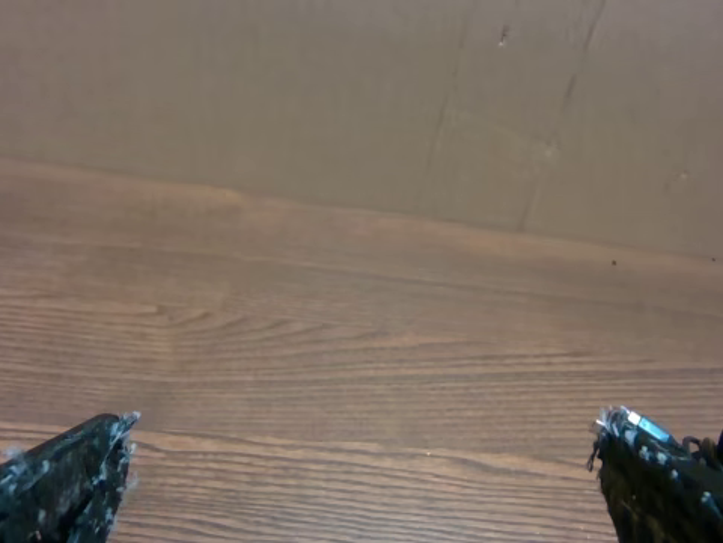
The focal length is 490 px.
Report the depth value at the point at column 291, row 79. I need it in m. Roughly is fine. ~0.55 meters.
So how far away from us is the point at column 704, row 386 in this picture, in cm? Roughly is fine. ~42 centimeters.
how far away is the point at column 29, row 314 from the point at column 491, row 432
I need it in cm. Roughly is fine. ~34 centimeters.
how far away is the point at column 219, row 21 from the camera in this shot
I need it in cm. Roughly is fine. ~52 centimeters.
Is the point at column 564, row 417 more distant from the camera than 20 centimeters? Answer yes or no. Yes.
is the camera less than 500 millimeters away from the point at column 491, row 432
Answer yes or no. Yes.
